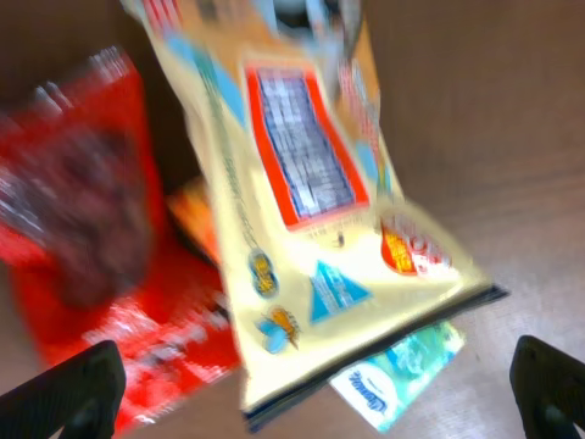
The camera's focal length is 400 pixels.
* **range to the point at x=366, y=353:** 18.1 cm
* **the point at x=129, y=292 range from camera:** 17.4 cm
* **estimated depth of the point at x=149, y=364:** 19.1 cm
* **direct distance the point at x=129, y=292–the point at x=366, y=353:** 10.8 cm
